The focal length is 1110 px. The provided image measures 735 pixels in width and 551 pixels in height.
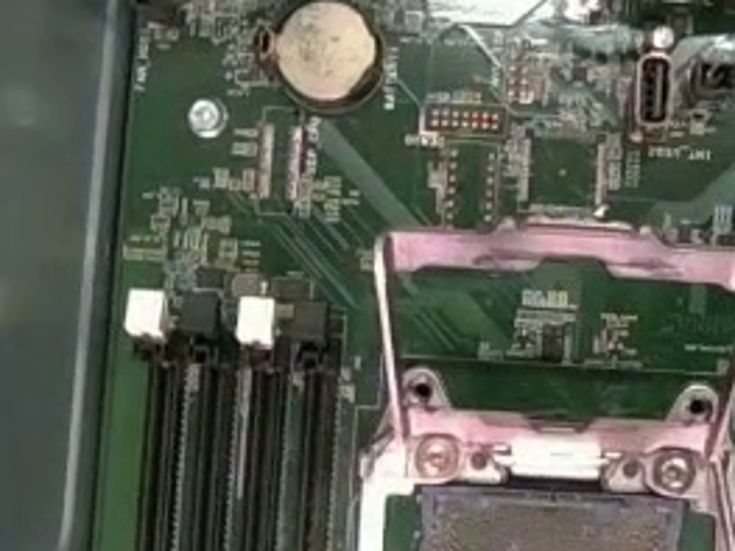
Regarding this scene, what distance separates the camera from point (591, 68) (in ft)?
0.731

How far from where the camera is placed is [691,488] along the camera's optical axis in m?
0.211

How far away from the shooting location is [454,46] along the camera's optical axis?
0.745ft

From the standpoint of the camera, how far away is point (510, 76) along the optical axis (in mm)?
225

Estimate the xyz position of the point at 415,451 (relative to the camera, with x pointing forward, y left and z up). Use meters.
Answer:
(0.216, -0.010, -0.034)

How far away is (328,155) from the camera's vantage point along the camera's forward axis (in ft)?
0.753

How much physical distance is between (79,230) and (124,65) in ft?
0.119

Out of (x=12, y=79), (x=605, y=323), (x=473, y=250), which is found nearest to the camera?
(x=473, y=250)

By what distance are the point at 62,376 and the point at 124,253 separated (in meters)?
0.028

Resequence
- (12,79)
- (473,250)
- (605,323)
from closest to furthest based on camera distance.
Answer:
(473,250) → (12,79) → (605,323)

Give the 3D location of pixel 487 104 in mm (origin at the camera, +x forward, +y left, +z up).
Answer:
(225, -25, 35)

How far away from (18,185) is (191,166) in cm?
4.3

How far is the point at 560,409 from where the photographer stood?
22.0 centimetres

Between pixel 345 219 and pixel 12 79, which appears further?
pixel 345 219

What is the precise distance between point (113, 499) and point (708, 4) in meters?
0.155

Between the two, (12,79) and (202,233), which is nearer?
(12,79)

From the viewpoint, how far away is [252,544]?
225mm

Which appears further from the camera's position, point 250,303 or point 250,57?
point 250,57

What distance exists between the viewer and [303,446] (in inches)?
8.82

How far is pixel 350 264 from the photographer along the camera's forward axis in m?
0.228

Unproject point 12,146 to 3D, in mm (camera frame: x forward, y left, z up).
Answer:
(195, 57, 21)

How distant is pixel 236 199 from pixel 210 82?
0.081 ft
